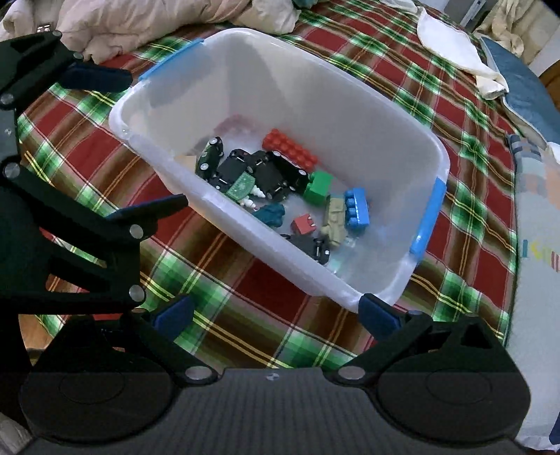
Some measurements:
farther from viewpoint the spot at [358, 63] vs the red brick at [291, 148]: The spot at [358, 63].
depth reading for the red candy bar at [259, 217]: Not in frame.
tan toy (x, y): [334, 217]
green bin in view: No.
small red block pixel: [303, 224]
